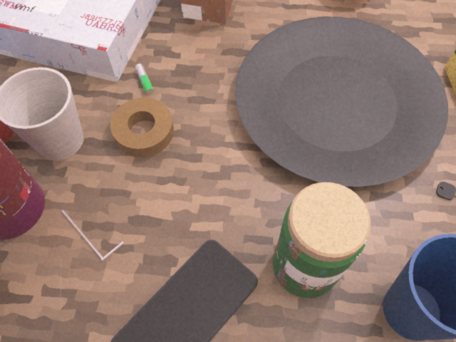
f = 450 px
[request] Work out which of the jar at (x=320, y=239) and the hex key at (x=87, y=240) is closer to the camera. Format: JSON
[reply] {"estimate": "jar"}
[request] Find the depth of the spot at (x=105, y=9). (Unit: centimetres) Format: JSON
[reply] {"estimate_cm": 55.5}
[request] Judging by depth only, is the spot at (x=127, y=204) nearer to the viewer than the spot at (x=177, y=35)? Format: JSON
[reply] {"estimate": true}
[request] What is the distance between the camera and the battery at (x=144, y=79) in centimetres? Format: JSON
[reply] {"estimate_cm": 56.3}
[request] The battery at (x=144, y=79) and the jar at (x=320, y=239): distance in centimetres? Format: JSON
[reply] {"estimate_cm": 33.0}
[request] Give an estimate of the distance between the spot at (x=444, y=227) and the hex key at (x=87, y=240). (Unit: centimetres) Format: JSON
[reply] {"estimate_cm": 37.9}
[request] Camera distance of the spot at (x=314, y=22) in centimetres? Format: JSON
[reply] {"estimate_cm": 59.5}
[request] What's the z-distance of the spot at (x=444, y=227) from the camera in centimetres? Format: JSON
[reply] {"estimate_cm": 47.9}
